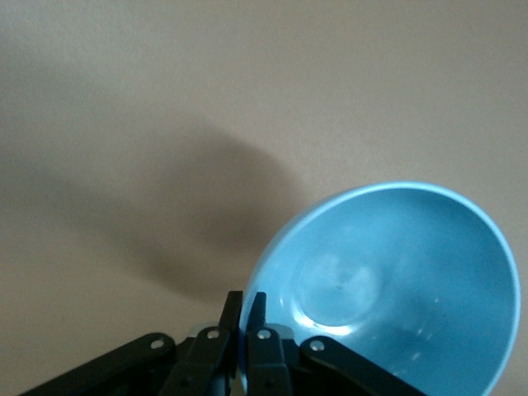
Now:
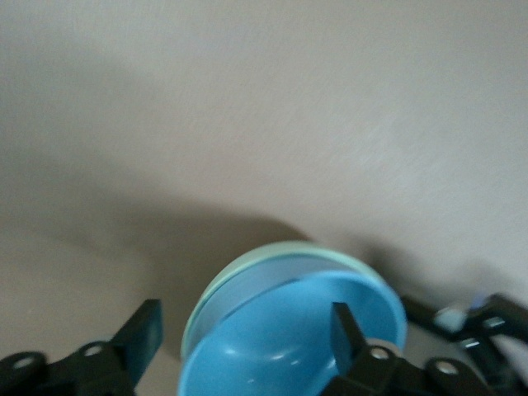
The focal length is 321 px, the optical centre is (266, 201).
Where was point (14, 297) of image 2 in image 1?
out of view
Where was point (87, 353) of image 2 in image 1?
on the gripper
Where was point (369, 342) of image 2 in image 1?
on the gripper
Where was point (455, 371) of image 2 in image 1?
on the gripper
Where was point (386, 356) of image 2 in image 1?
on the gripper
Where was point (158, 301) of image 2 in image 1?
on the gripper
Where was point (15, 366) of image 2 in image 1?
on the gripper
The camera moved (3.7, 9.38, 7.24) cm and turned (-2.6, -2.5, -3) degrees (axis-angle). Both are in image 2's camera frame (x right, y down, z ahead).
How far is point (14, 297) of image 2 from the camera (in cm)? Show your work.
Same point in image 1: out of view, so can't triangulate
Depth by eye ≈ 21.7 cm
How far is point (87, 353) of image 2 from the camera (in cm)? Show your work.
Same point in image 1: it moves with the camera, so can't triangulate
Depth by eye ≈ 10.5 cm
